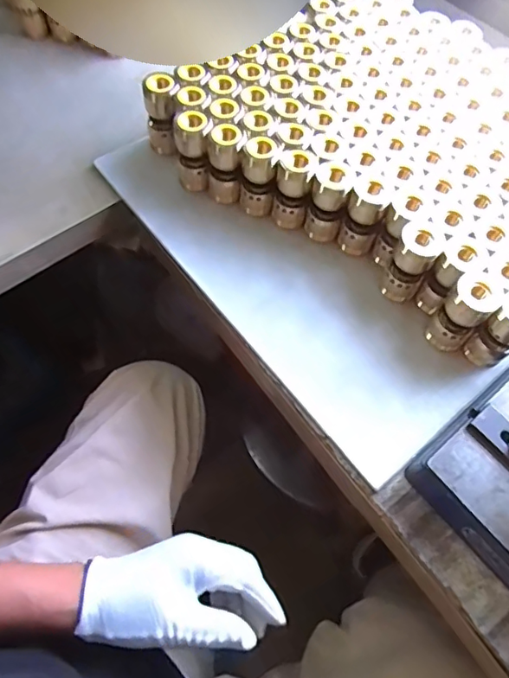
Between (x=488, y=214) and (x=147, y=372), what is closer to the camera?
(x=488, y=214)

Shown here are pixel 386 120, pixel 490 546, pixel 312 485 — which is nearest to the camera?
pixel 490 546

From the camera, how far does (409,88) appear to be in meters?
0.591

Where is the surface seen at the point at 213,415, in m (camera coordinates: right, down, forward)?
(-0.093, 0.172, 1.182)

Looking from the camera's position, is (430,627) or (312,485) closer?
(430,627)

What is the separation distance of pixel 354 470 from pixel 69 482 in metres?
0.306

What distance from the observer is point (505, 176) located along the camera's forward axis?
52.7 centimetres

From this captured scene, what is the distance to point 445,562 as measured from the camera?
45.2 cm

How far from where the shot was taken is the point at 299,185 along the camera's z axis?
21.06 inches

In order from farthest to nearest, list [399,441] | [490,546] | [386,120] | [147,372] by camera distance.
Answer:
[147,372] → [386,120] → [399,441] → [490,546]

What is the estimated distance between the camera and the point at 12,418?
4.305 ft

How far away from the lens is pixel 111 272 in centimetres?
138.1

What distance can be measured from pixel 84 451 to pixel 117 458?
1.45 inches

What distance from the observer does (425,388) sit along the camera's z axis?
513mm

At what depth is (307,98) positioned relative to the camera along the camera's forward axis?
0.574m

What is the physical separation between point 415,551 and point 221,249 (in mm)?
360

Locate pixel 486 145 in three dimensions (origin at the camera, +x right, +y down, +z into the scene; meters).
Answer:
(0.257, -0.215, 0.549)

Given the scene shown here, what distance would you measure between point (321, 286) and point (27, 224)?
0.342 meters

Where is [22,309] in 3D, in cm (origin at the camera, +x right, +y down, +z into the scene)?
(-59.0, -8.0, 130.7)

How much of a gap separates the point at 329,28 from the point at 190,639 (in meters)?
0.693

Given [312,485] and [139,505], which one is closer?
[139,505]

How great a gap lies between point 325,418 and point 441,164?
0.974ft

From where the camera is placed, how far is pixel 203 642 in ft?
1.269
